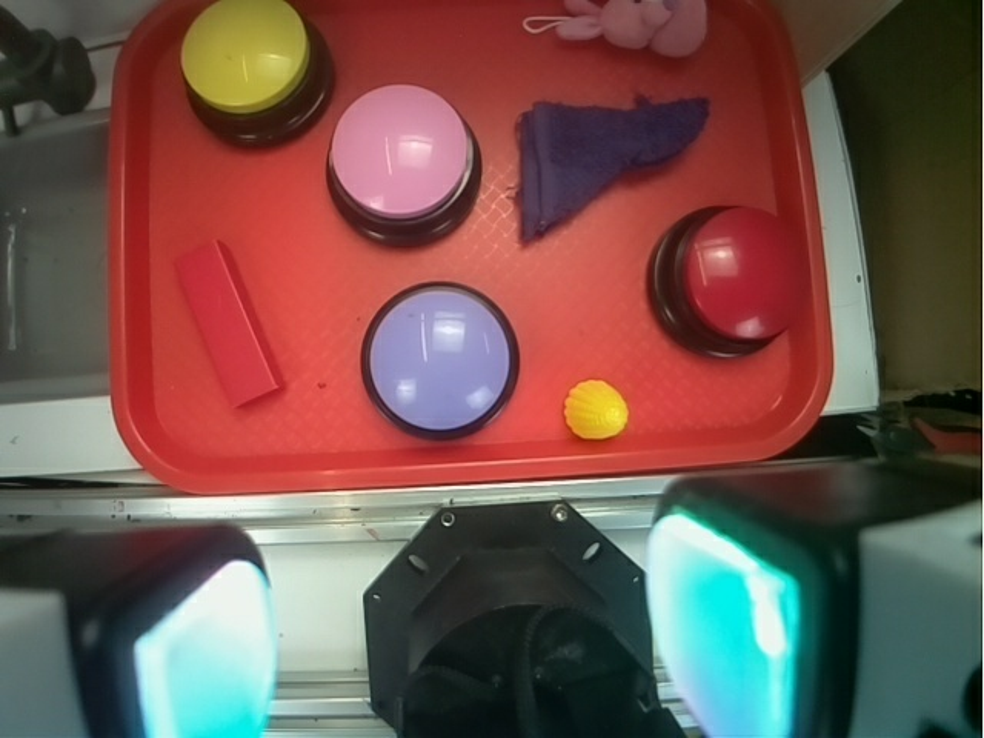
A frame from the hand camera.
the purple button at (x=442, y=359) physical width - 8.1 centimeters
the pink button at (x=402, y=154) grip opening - 7.6 centimeters
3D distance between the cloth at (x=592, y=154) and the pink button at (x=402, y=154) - 10.6 centimeters
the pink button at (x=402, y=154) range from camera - 26.8 centimeters
